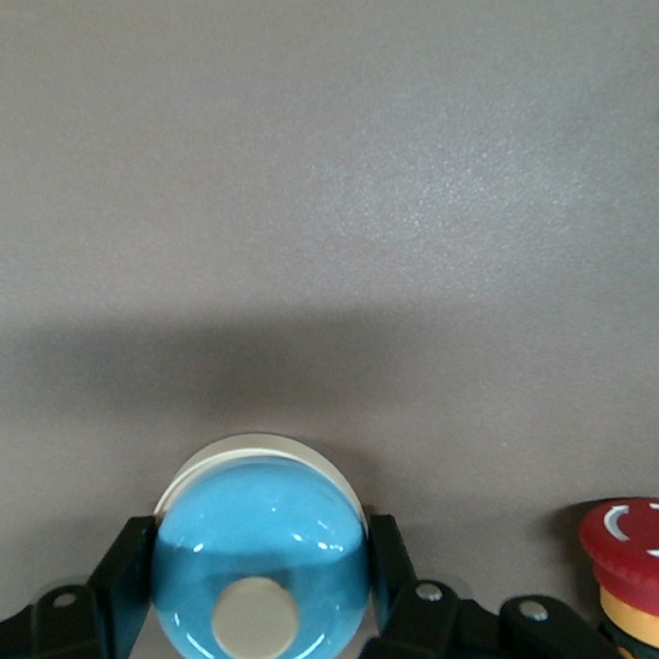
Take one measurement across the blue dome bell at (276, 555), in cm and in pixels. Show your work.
Actual size ≈ 5.4 cm
Endpoints: (153, 555), (367, 555)
Size in pixels = 367 − 153 = 214 px
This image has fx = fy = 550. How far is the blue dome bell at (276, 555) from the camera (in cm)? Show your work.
Depth = focal length × actual size ÷ size in pixels = 550 × 5.4 ÷ 214 = 13.9 cm
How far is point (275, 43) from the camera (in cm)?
14.6
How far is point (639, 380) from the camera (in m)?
0.147
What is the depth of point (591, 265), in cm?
14.5
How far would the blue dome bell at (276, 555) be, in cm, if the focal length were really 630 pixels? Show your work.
Depth = focal length × actual size ÷ size in pixels = 630 × 5.4 ÷ 214 = 15.9 cm
